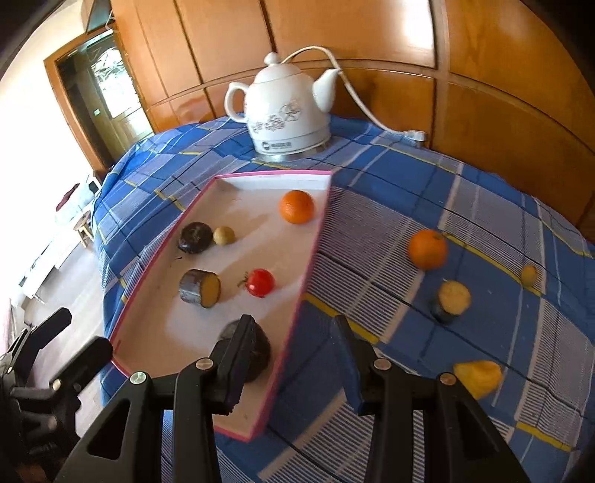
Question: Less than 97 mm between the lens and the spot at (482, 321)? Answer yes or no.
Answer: No.

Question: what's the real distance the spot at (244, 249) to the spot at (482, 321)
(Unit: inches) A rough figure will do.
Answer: About 11 in apart.

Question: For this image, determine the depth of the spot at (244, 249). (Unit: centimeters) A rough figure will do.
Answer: The camera is 26 cm from the spot at (244, 249).

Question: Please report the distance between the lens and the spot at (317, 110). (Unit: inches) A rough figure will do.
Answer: 13 in.

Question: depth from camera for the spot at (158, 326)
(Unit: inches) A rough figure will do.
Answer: Close to 8 in.

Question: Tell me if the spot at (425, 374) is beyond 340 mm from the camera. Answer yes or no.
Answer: No.

